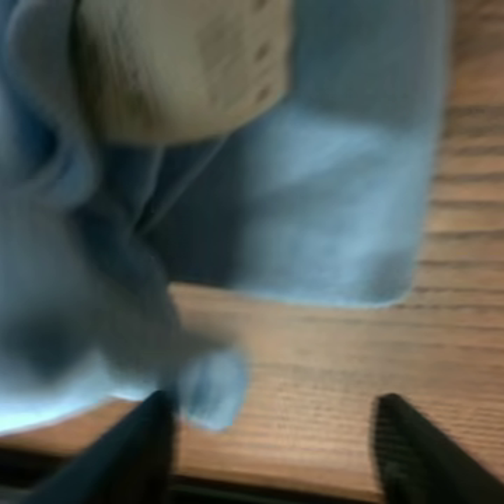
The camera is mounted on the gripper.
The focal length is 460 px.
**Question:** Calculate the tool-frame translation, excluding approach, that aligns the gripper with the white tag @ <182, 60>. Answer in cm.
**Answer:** 1.6 centimeters left / 6.8 centimeters up.

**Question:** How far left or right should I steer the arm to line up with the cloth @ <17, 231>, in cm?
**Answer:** 4.6 centimeters left.

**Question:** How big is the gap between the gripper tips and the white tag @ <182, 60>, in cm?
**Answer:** 7.2 centimeters.

